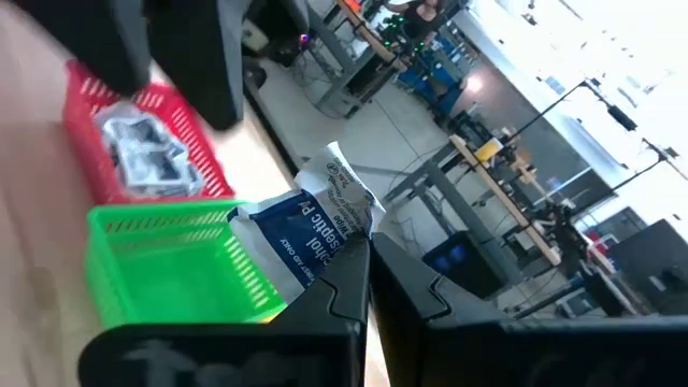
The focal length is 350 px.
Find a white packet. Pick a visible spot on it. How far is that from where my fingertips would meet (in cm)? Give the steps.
Where the fingertips would meet: pixel (376, 249), depth ≈ 10.9 cm
White packet: pixel (292, 229), depth ≈ 9.9 cm
Ahead = object depth − fingertip depth = 9.9 − 10.9 = -1.0 cm
Right of the fingertips ≈ -2.5 cm
Down from the fingertips ≈ -0.7 cm
Total distance = √(ahead² + right² + down²) = √((-1.0)² + (-2.5)² + (-0.7)²) = 2.8 cm
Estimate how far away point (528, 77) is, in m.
3.77
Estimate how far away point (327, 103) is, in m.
3.57
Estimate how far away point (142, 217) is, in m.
0.26
